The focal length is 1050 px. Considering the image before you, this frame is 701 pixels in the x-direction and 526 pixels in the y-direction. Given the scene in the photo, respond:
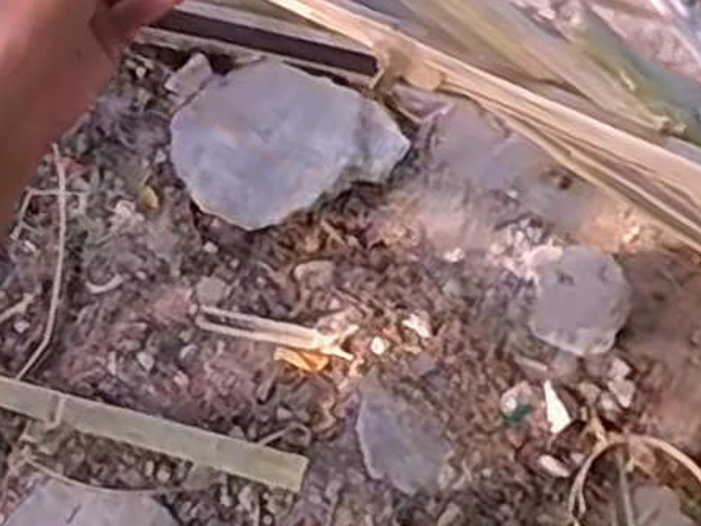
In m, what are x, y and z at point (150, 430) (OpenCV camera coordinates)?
(-0.173, 0.145, 0.905)

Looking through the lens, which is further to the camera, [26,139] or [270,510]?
[270,510]

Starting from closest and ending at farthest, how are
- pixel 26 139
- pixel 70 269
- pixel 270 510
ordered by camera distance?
pixel 26 139, pixel 270 510, pixel 70 269

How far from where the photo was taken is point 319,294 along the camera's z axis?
40.18 inches

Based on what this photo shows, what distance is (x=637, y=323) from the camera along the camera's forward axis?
101.8 cm

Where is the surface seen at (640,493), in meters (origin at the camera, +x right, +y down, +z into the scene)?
(0.248, 0.198, 0.946)

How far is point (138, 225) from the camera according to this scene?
1041 millimetres

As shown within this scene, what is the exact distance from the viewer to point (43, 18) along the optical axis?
45.4 cm

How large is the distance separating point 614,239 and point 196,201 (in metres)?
0.423

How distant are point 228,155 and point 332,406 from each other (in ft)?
0.920

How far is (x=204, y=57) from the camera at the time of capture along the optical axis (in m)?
1.141

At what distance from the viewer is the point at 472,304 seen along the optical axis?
3.373ft

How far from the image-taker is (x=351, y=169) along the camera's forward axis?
1.068 meters

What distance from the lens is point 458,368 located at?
0.989 m

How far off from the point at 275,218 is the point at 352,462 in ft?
0.828

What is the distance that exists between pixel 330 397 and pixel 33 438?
273 mm

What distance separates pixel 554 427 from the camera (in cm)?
96.0

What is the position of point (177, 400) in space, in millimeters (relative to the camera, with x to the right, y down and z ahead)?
(-161, 127, 970)

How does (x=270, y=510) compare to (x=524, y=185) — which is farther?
(x=524, y=185)

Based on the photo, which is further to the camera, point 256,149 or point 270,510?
point 256,149

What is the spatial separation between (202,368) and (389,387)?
174 millimetres

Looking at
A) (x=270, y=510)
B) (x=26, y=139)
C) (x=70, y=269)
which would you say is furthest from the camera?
(x=70, y=269)

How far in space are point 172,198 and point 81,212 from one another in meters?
0.095
